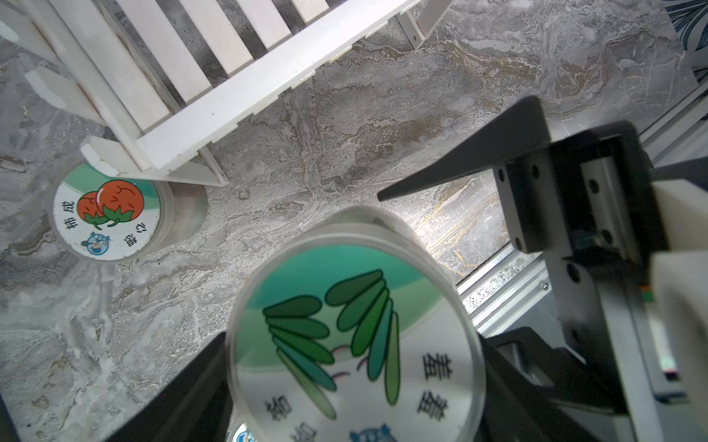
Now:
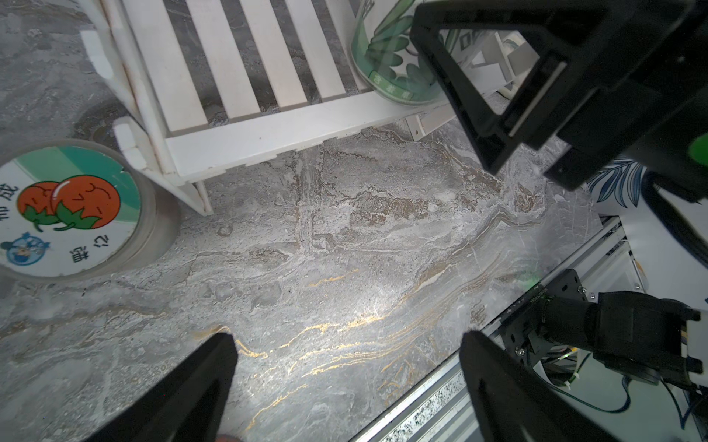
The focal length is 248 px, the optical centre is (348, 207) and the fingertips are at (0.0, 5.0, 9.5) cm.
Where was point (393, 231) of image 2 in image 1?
[403, 158]
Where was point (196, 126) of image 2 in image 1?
[160, 119]
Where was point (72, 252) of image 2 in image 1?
[125, 240]
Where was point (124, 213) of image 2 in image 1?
[148, 203]
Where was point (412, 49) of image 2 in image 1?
out of view
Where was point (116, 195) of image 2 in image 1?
[137, 191]
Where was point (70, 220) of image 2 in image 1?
[115, 217]
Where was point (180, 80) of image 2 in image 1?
[134, 81]
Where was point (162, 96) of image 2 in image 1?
[126, 101]
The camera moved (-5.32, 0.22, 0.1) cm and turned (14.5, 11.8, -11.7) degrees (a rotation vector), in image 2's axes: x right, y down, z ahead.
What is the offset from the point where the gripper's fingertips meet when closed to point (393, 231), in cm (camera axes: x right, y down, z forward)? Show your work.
Match in image 1: (403, 158)
Lens distortion: small
With the camera's turn undone = (403, 158) rotated by (-14.5, -11.8, 11.7) degrees = (353, 228)
Disparity in x = 353 - 393 = -40 px
Pixels from centre = 353 - 348 = 5 px
Depth = (focal length · move right - pixels from centre · move ahead) / disparity = (248 · (-5.32) - 5 · 0.1) / (-40) = (-1319.36 - 0.5) / (-40) = -1319.86 / (-40) = 33.0 cm
Right of the camera ≈ 6.0 cm
Down from the camera ≈ 3.0 cm
From the fingertips = (right, down, depth) - fingertips = (6.0, 3.0, 33.0) - (0.0, 5.0, 9.5) = (6.0, -2.0, 23.5) cm
Between the fingers? no
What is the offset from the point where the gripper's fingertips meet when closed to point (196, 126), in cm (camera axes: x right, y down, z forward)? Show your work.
Match in image 1: (160, 119)
Lens distortion: small
With the camera's turn undone = (160, 119) rotated by (-14.5, -11.8, 11.7) degrees = (105, 130)
Disparity in x = 105 - 196 = -91 px
Pixels from centre = 105 - 348 = -243 px
Depth = (focal length · move right - pixels from centre · move ahead) / disparity = (248 · (-5.32) - (-243) · 0.1) / (-91) = (-1319.36 - (-24.3)) / (-91) = -1295.06 / (-91) = 14.2 cm
Right of the camera ≈ -8.7 cm
Down from the camera ≈ -4.4 cm
From the fingertips = (right, down, depth) - fingertips = (-8.7, -4.4, 14.2) - (0.0, 5.0, 9.5) = (-8.7, -9.4, 4.7) cm
Between the fingers? no
